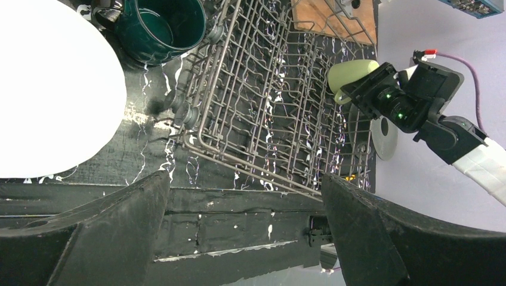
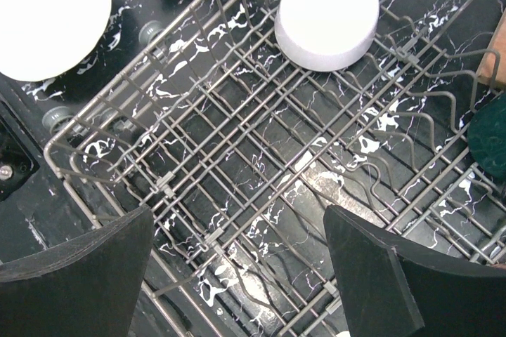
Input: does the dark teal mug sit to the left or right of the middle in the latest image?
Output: right
